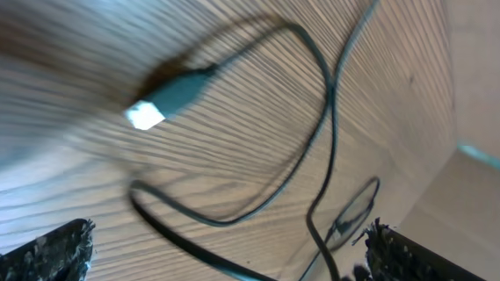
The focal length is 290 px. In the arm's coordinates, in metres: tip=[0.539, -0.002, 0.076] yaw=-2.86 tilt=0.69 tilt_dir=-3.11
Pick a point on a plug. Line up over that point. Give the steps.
Plug: pixel (166, 101)
Spot straight below the gripper: (133, 128)
Error right in the picture ≈ 0.015 m
Error up in the picture ≈ 0.015 m
Picture right, in the arm's axes = (cos(yaw), sin(yaw)) = (cos(-2.86), sin(-2.86)) = (-0.961, -0.278)
Picture up, in the arm's axes = (-sin(yaw), cos(yaw)) = (0.278, -0.961)
Move = error right · picture right + error up · picture up = 0.015 · (-0.961, -0.278) + 0.015 · (0.278, -0.961) = (-0.010, -0.019) m
New position = tip + move = (0.539, -0.002) + (-0.010, -0.019) = (0.529, -0.021) m
Length of the move = √((-0.010)² + (-0.019)²) = 0.021 m
Already lined up (within 0.02 m)? 0.021 ≥ 0.02, so no
